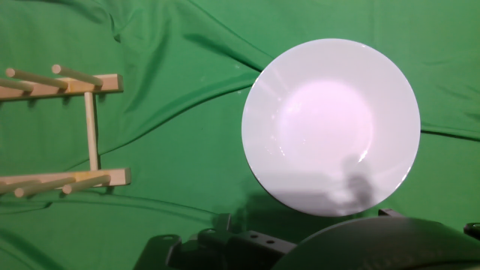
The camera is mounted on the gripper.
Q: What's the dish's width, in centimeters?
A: approx. 20.6 cm
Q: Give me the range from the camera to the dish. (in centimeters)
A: approx. 41.8 cm
